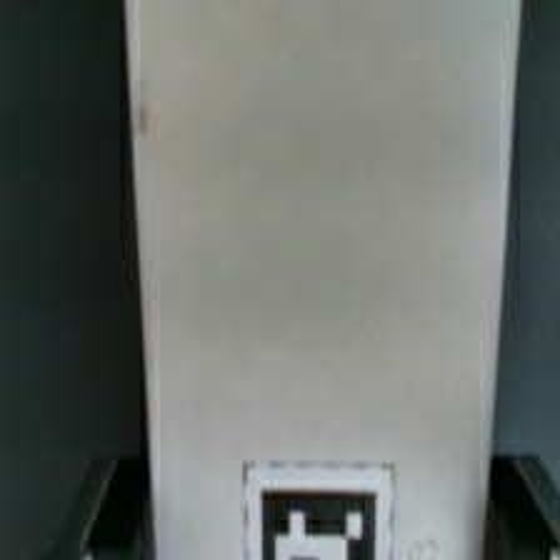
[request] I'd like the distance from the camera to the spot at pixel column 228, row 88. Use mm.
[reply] Its depth is about 63 millimeters.
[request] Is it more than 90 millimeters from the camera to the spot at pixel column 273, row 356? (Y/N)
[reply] N
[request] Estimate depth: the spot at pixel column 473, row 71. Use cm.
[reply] Close to 6.3 centimeters.
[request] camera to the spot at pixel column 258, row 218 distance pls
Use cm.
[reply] Depth: 6.6 centimeters.
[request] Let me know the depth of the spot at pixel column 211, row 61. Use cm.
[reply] It's 6.3 centimeters away.
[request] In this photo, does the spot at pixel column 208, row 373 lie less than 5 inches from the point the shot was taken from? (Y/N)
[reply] Y
